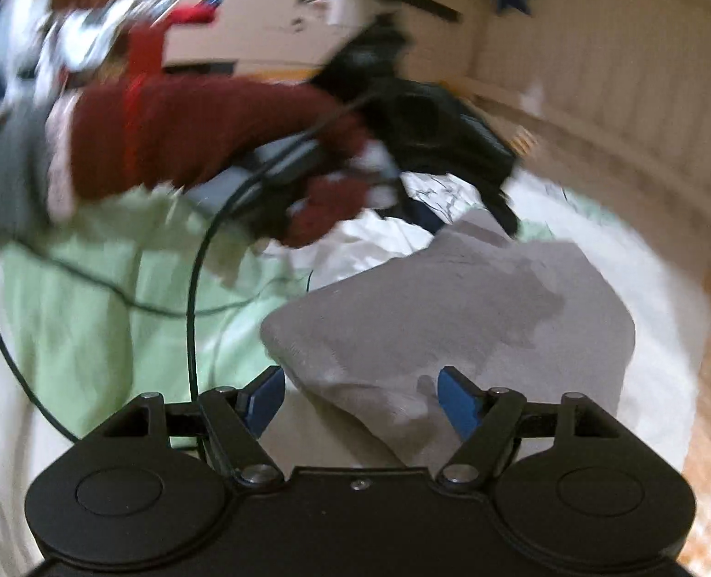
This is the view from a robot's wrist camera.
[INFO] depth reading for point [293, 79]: 87 cm.
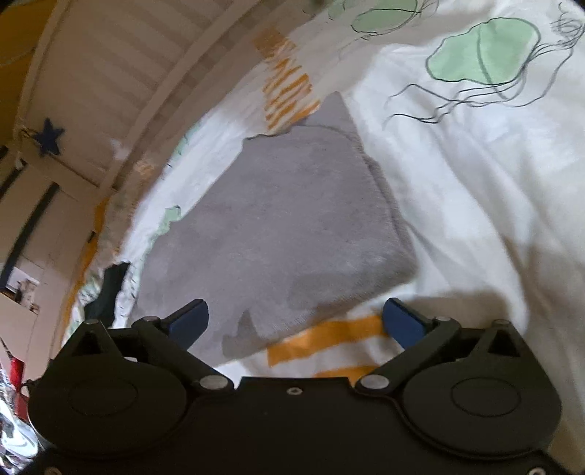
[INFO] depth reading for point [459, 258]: 11 cm.
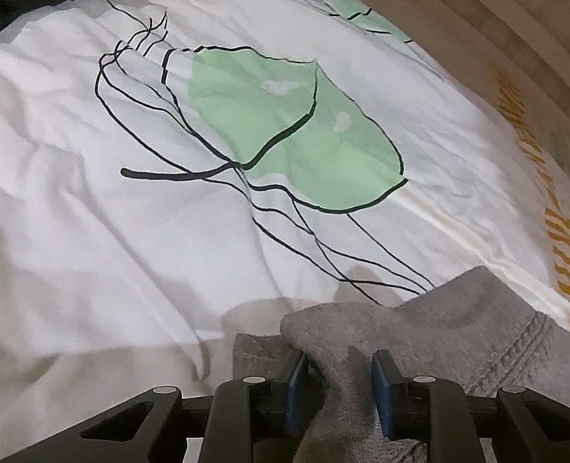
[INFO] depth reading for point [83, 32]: 27 cm.
